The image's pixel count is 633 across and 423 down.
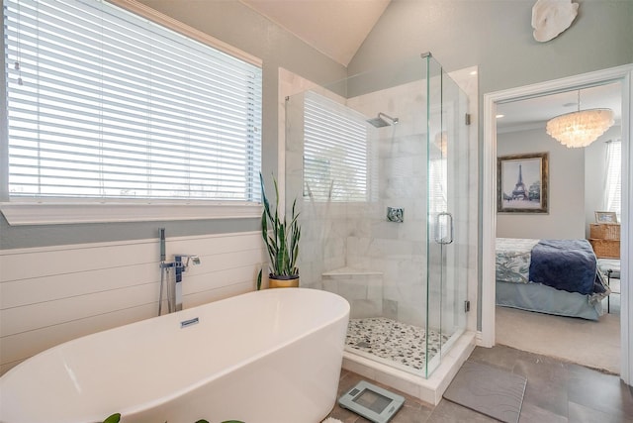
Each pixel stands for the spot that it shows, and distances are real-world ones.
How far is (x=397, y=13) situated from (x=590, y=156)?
492cm

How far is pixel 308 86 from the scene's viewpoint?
9.57ft

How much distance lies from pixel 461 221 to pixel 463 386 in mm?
1247

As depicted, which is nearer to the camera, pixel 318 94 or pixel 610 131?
pixel 318 94

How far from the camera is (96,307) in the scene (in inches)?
63.5

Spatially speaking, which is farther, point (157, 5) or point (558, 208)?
point (558, 208)

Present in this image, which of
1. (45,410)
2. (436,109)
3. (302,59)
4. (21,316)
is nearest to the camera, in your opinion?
(45,410)

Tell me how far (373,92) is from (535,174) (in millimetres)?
4357

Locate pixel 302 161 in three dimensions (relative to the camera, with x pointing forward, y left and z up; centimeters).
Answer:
(279, 13, 45)

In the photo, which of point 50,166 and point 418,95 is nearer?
point 50,166

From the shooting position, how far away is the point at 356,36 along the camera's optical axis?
319cm

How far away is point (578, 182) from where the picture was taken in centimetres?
536

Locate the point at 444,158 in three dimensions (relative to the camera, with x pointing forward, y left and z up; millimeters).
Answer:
(2316, -966, 403)

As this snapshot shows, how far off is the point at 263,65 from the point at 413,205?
68.2 inches

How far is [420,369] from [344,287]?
3.34 feet

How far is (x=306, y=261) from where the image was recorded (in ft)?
9.10

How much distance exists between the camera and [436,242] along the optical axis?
2.26 meters

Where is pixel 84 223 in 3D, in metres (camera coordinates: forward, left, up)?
(1.58, 1.19, -0.06)

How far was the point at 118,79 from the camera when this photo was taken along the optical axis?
171cm

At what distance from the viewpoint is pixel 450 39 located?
2.74m

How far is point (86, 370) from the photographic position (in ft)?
4.29

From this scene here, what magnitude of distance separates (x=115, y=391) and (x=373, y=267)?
2.18m

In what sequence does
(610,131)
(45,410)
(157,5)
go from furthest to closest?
(610,131), (157,5), (45,410)
